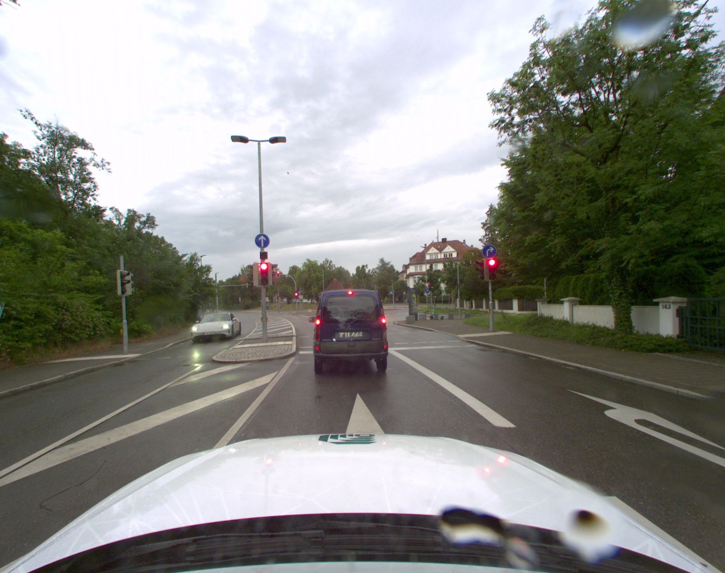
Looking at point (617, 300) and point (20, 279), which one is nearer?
point (617, 300)

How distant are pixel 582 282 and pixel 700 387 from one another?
7878 mm

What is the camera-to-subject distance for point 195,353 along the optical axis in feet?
38.7

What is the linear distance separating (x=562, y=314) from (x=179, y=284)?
73.1ft

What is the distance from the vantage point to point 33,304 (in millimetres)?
11852

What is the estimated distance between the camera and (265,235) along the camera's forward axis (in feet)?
45.6

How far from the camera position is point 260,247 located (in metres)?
13.8

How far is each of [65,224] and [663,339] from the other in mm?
31038

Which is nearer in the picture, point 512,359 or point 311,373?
point 311,373

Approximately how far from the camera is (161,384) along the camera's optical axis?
6878 millimetres

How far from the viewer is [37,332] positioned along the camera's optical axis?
39.6 feet

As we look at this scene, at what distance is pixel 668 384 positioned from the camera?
231 inches

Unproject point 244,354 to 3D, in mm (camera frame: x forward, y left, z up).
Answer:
(10027, 3568, -1999)

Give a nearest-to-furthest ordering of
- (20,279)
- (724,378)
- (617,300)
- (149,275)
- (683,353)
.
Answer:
(724,378)
(683,353)
(617,300)
(20,279)
(149,275)

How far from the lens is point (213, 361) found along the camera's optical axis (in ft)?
31.3

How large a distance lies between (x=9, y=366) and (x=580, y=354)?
16.8 metres

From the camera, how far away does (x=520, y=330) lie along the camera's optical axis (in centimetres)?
1500

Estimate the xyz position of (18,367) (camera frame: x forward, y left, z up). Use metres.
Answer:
(10.47, 11.25, -2.60)

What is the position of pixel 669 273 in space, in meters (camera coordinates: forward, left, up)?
(9.69, -8.05, 0.33)

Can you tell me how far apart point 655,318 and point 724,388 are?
481 cm

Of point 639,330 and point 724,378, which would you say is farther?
point 639,330

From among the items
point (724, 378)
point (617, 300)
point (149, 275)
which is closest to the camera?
point (724, 378)

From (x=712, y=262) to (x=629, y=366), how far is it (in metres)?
11.1
